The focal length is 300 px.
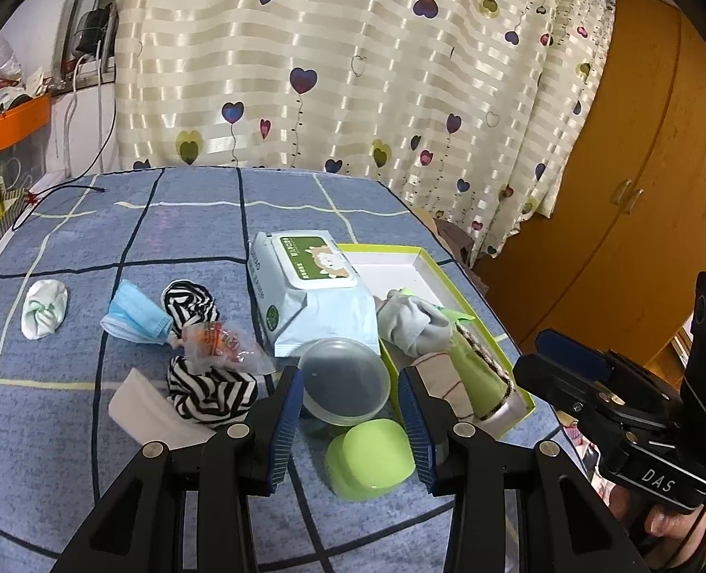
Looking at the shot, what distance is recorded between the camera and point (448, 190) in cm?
94.1

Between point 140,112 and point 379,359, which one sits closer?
point 379,359

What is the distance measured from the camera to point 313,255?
0.283m

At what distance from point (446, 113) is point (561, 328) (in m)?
0.825

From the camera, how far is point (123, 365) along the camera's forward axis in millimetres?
199

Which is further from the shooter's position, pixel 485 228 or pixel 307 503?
pixel 485 228

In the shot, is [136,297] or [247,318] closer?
[136,297]

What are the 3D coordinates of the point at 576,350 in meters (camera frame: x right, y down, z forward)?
(0.145, 0.039, 0.147)

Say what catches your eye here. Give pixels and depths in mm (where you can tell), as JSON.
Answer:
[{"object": "blue checked cover", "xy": [110, 227], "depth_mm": 314}, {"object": "pale knotted sock", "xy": [43, 309]}, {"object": "wipes pack", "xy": [302, 289], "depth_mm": 242}, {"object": "clear tub", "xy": [345, 381]}, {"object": "blue face mask", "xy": [134, 318], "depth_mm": 212}, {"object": "green soap case", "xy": [370, 456], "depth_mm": 164}]

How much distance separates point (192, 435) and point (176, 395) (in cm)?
3.2

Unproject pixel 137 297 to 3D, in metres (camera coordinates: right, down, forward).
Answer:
(-0.201, 0.008, 0.221)

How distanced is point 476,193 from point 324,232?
792 mm

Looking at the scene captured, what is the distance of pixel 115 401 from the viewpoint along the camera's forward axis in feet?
0.535

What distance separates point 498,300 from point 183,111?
1.226 meters

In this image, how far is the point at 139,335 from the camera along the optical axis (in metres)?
0.213

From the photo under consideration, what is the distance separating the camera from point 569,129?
2.254ft

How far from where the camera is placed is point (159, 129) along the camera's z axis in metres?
0.447

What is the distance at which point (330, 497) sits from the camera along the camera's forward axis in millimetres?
184
